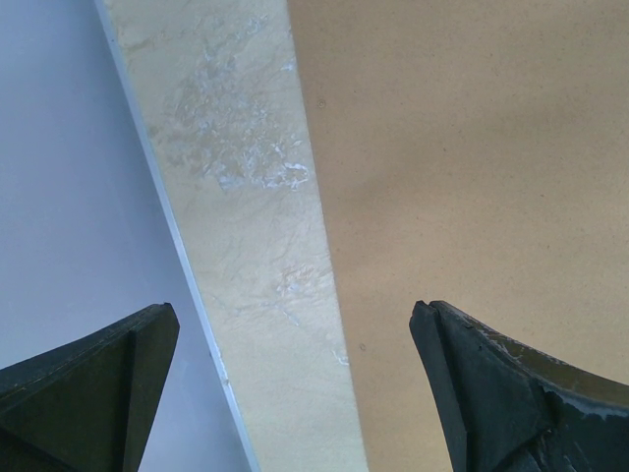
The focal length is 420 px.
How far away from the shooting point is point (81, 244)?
0.33m

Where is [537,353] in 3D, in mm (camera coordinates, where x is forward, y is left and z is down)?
(96, -51, 27)

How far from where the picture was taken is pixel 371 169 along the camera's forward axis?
0.28 metres

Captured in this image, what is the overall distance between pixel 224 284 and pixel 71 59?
8.34 inches

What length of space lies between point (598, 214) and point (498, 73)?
10.1 centimetres

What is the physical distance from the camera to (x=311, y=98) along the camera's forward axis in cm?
28.4

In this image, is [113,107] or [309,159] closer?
[309,159]

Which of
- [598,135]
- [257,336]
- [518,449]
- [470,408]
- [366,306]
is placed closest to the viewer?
[518,449]

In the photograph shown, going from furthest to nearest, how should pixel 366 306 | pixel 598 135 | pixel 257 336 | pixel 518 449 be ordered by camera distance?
pixel 257 336 → pixel 366 306 → pixel 598 135 → pixel 518 449

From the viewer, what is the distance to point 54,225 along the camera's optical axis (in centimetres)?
31.6

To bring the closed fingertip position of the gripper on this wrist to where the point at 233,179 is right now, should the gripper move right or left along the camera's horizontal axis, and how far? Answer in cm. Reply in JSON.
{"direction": "left", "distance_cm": 5.5}

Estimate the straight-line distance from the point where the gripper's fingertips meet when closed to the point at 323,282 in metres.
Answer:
0.16

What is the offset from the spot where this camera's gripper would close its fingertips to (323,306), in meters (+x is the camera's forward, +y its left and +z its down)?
(0.166, -0.013, 0.026)

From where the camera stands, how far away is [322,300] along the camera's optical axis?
31.3 cm

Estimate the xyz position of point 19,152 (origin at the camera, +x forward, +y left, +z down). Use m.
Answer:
(0.307, 0.214, -0.060)

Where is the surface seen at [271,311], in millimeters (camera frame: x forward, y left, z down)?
(331, 33, 59)

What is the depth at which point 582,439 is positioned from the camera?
2.45 inches

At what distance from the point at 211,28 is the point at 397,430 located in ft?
1.06

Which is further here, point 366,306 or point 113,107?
point 113,107

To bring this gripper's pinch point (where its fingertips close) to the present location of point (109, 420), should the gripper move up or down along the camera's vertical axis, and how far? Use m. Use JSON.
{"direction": "down", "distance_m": 0.019}

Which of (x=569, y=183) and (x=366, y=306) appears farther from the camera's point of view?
(x=366, y=306)

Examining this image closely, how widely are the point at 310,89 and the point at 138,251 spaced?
0.661 ft

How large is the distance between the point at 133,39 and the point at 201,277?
0.19m

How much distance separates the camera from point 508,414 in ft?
0.28

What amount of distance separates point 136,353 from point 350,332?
0.21m

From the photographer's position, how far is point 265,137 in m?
0.30

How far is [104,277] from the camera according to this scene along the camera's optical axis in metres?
0.34
